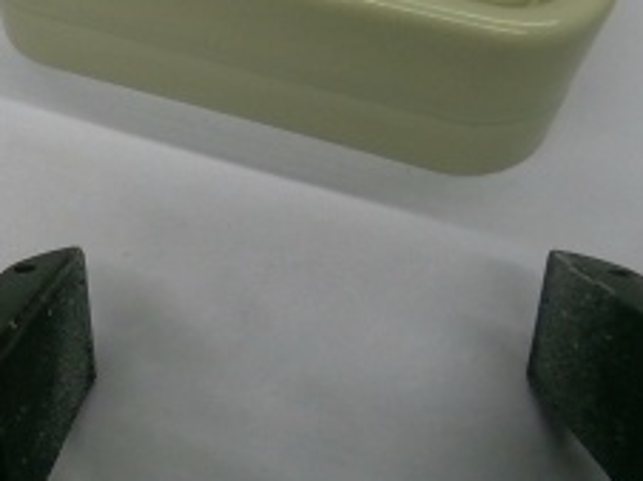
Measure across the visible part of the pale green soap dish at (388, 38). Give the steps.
Physical span ≈ 11.0 cm
Edge pixels: (21, 49), (584, 49)
Apparent span = 584 - 21 = 563 px
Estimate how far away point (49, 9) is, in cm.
12.0
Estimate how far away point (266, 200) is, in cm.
11.9
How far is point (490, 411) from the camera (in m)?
0.10
